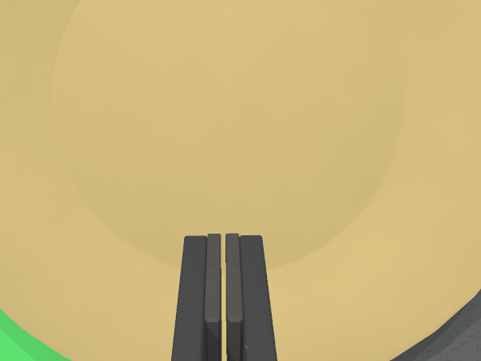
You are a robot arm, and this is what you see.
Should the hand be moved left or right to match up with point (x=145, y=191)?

left

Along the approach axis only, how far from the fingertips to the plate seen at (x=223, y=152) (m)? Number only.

0.124

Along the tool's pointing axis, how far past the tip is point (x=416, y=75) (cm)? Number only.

12.8

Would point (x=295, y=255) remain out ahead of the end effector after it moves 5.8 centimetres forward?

Yes

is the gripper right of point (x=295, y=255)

No

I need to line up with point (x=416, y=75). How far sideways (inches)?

right 3.2

